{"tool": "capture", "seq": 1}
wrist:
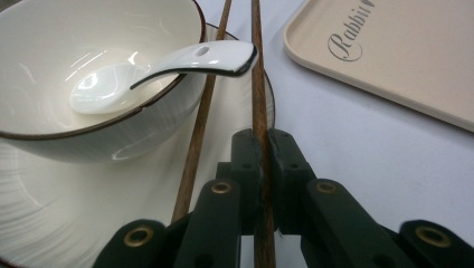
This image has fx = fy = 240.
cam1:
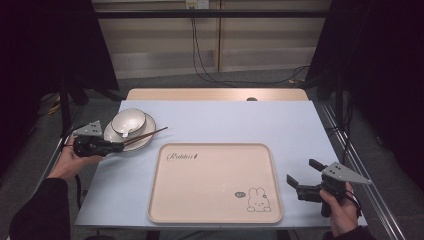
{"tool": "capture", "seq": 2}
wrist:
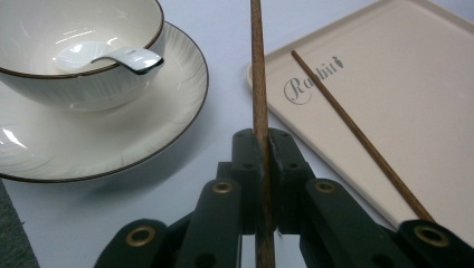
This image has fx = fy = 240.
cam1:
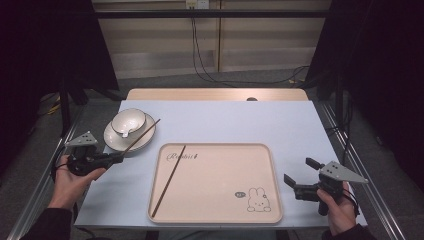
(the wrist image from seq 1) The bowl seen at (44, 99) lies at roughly 141 millimeters from the camera.
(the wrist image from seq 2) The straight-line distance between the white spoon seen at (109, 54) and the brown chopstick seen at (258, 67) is 89 millimeters.
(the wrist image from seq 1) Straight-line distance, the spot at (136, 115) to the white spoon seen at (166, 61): 28 millimeters.
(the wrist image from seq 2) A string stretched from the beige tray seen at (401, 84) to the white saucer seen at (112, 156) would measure 312 millimeters.
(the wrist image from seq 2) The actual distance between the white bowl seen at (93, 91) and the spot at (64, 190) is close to 79 millimeters.
